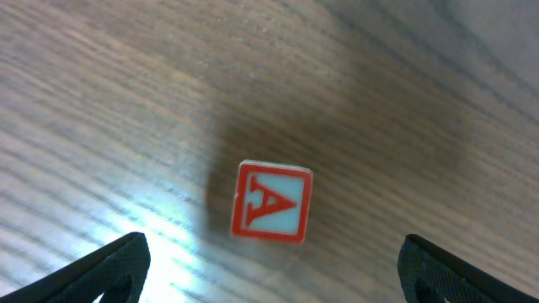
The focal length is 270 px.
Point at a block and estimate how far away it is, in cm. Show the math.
Pixel: (274, 185)
Opposite edges: (267, 239), (276, 164)
Apparent size = √((276 - 267)² + (239 - 164)²) = 76 px
Real size ≈ 3.0 cm
Depth = focal length · real size / apparent size = 270 · 3.0 / 76 = 10.7 cm
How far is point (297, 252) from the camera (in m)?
0.139
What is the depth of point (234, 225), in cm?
10.6
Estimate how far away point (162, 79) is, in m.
0.135
